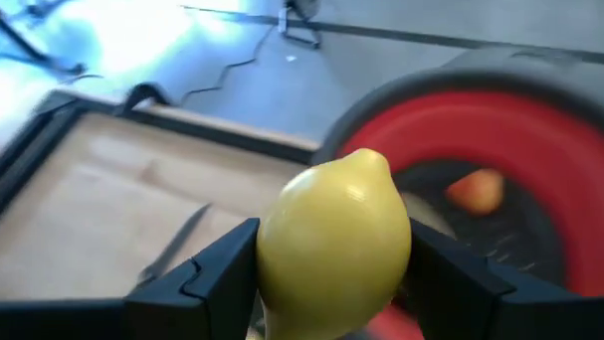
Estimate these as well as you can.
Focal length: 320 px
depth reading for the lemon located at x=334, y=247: 8.1 cm
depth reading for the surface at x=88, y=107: 57.0 cm
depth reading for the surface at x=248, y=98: 170.1 cm
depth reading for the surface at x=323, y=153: 20.3 cm
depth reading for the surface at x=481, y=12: 175.3 cm
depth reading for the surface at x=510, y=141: 23.0 cm
